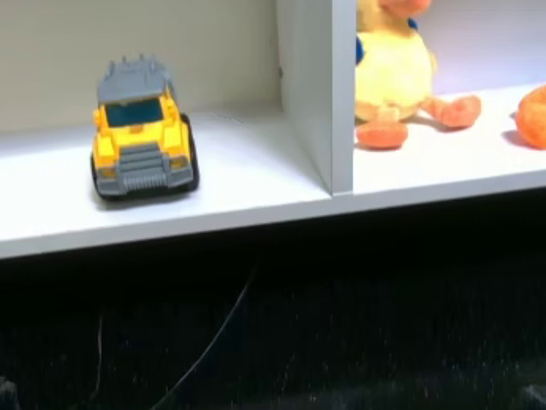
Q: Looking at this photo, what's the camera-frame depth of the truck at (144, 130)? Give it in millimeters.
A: About 295 mm
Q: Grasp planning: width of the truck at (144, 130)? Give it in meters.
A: About 0.055 m
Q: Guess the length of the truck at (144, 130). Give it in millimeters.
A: About 85 mm
